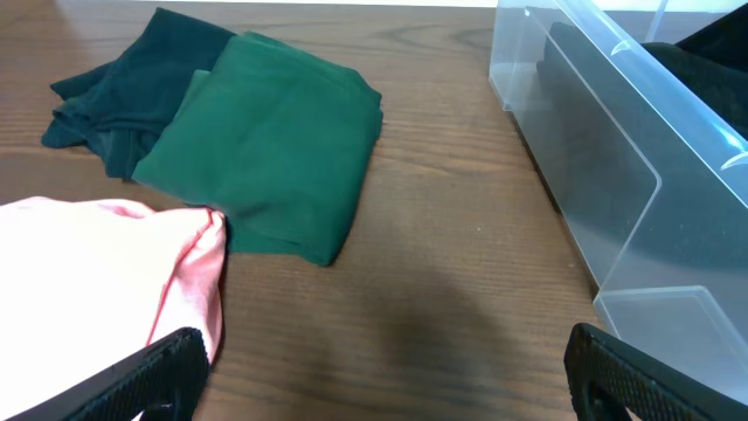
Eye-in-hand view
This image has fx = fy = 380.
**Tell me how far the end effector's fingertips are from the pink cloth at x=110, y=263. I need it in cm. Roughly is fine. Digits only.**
18

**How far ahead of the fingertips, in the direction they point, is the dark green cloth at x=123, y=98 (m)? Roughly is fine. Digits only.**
0.27

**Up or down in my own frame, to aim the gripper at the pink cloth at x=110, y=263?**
down

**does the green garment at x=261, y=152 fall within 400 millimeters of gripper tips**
Yes.

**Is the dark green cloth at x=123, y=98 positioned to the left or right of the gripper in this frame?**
left

